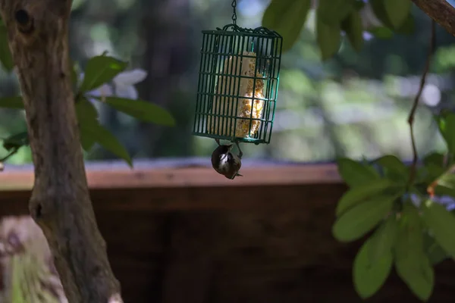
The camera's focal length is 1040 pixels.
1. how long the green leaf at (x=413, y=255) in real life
0.5 feet.
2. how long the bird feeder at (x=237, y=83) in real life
0.6 feet.
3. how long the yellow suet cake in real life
0.4 feet.
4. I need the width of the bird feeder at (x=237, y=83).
0.4 feet.
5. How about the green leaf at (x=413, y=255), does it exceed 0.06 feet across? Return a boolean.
True
